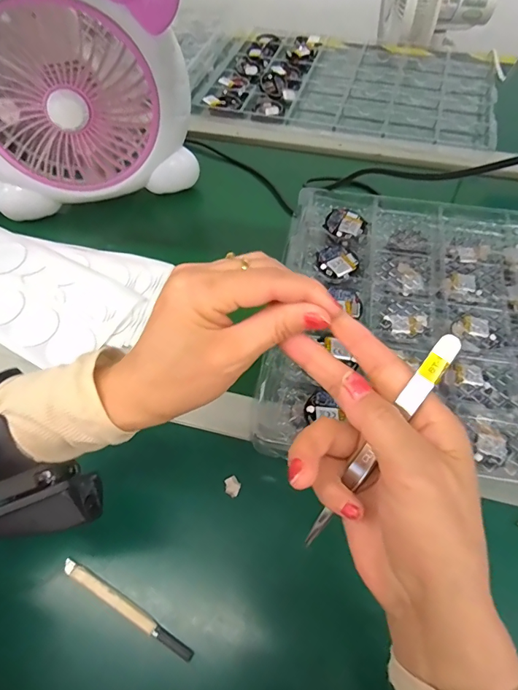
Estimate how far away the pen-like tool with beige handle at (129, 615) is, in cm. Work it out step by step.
Opposite edges: (65, 562), (192, 657)
Real size ≈ 11.5 cm
Size in pixels = sqrt((192 - 65)^2 + (657 - 562)^2) = 159 px
Focal length ≈ 420 px
Depth = focal length * real size / size in pixels = 420 * 11.5 / 159 = 30.4 cm
